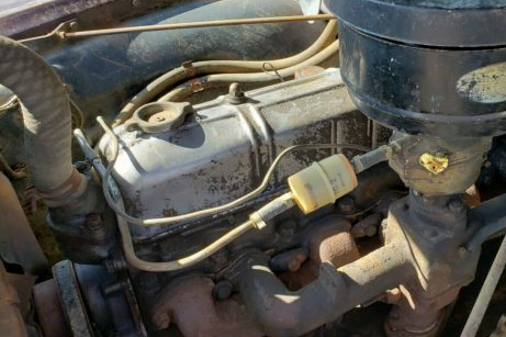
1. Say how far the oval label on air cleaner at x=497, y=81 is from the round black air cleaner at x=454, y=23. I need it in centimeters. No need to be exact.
Approx. 8 centimeters.
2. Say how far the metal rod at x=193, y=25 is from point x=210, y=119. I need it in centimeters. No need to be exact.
Approx. 19 centimeters.
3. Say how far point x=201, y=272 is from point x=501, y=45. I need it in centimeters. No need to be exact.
Approx. 49 centimeters.
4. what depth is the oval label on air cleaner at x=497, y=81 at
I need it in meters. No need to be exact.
Approx. 0.81 meters.
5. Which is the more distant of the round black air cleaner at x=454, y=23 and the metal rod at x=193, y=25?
The metal rod.
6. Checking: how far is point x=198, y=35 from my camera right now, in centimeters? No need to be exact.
Approx. 138 centimeters.
